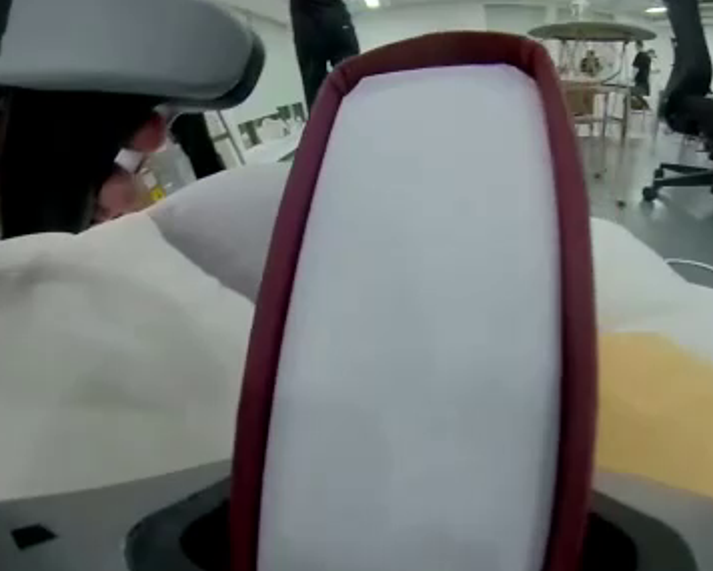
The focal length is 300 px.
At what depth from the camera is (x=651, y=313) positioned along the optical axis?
25.2 centimetres

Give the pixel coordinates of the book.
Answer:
[421,363]

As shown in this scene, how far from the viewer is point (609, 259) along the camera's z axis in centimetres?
31.0

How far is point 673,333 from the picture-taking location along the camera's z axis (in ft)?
0.76

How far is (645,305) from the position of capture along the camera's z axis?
10.24 inches
